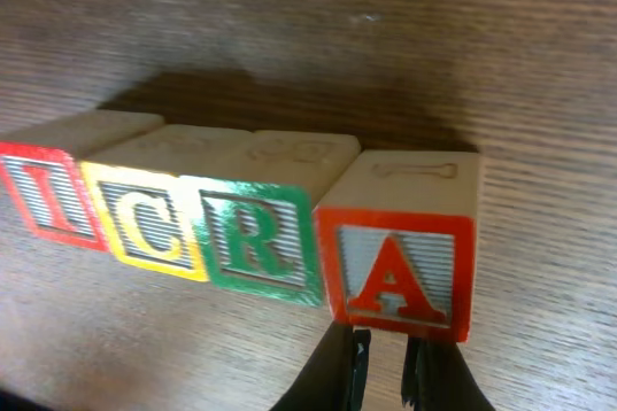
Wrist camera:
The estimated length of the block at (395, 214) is 4.0cm.
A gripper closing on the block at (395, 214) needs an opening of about 2.9cm.
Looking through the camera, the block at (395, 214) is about 6.6cm away.
